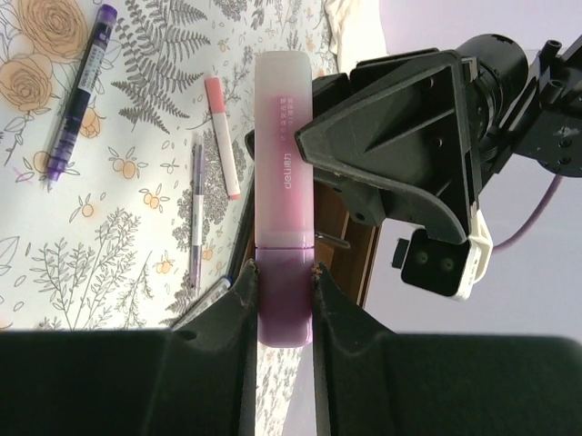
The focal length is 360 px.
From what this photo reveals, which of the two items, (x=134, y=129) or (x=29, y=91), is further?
(x=134, y=129)

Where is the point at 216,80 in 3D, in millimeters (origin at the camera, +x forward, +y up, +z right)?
(324, 129, -68)

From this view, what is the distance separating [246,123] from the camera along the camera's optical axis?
1.289 ft

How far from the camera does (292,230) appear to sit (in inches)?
5.41

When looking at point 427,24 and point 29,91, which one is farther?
point 427,24

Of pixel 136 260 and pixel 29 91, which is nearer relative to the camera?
pixel 29 91

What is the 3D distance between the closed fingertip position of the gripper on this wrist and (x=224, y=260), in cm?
25.8

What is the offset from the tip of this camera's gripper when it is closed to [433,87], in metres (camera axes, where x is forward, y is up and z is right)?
(0.014, 0.081, 0.067)

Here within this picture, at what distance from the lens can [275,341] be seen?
134 mm

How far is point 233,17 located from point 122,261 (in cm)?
25.0

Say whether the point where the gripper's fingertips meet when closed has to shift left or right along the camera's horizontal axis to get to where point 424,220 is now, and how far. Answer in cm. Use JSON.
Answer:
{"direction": "right", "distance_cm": 7.6}

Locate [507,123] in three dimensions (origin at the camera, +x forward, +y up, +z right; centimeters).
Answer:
(25.0, 6.9, 15.3)

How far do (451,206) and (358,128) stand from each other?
7.9cm

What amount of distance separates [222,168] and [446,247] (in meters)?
0.229

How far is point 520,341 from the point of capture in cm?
3.4

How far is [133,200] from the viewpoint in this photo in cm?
27.2

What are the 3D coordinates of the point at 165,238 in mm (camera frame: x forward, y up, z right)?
(309, -14, -109)

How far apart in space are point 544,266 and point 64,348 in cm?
73.9

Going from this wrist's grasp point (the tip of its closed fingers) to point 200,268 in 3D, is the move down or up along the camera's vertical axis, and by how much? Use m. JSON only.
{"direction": "down", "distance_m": 0.026}

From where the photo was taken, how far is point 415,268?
24.5 cm

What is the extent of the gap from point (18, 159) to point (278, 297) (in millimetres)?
172

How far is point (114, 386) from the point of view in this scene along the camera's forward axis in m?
0.034

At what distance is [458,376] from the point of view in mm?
32

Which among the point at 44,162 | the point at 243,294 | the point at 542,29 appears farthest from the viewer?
the point at 542,29

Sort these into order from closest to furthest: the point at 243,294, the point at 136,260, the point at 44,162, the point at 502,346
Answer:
the point at 502,346 < the point at 243,294 < the point at 44,162 < the point at 136,260

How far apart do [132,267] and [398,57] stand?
0.239 metres

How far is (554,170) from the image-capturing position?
0.234 meters
